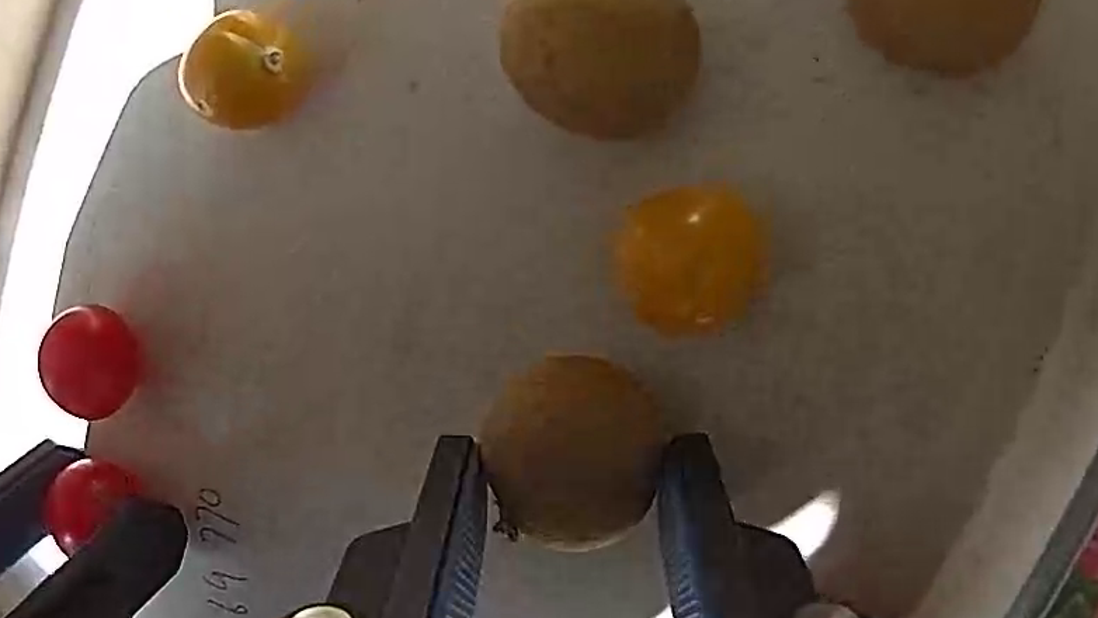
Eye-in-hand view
How wide should I open the fingers to get around the yellow tomato at (694, 247) (centimetres)? A rough figure will do. Answer in JSON.
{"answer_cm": 2}
Tell me if the brown kiwi-like fruit at (576, 431) is wider than 4.9 centimeters. Answer in JSON.
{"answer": false}
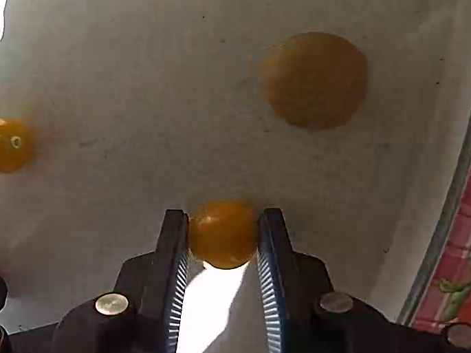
How wide should I open the fingers to get around the brownish fruit at (316, 74) (centimetres)? A rough figure will do. Answer in JSON.
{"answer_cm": 3}
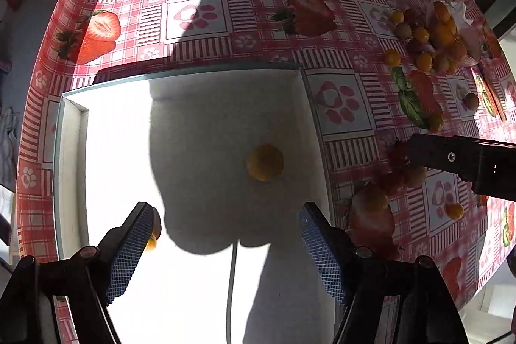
How wide should I open the fingers to get around the yellow fruit at (264, 162) (centimetres)? A rough figure will do. Answer in JSON.
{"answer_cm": 3}
